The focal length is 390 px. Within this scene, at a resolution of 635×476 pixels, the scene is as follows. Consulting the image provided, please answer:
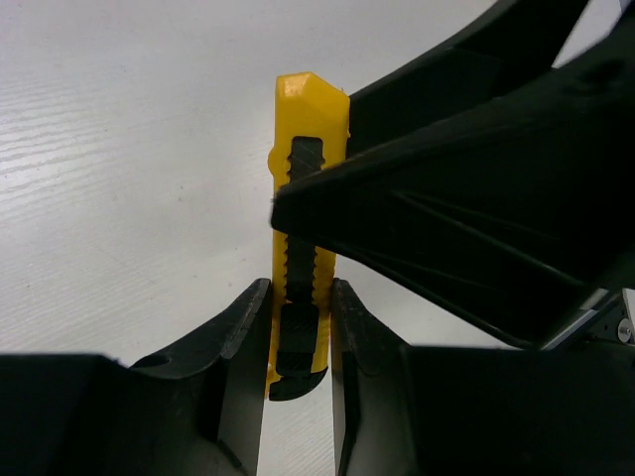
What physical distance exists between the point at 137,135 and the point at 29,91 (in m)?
0.060

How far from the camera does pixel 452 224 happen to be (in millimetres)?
95

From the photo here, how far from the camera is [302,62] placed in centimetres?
29.4

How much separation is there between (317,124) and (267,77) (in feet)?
0.632

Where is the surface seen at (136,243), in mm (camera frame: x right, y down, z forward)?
(-112, -1, 245)

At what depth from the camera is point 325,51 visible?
302 mm

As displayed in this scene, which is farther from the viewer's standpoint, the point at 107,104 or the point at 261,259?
the point at 261,259

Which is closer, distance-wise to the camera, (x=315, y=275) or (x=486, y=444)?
(x=486, y=444)

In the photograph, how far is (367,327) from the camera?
95mm

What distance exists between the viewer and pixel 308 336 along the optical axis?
141 mm

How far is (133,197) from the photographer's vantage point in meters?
0.244

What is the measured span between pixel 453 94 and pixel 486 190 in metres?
0.061

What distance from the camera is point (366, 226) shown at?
10.3 cm

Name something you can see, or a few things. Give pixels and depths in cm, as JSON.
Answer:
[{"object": "knife", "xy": [298, 297], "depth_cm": 13.7}]

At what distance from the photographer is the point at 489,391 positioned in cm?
3.2

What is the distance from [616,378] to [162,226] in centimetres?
25.3

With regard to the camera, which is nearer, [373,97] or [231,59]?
[373,97]

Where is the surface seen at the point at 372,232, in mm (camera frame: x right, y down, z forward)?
(16, -3, 104)
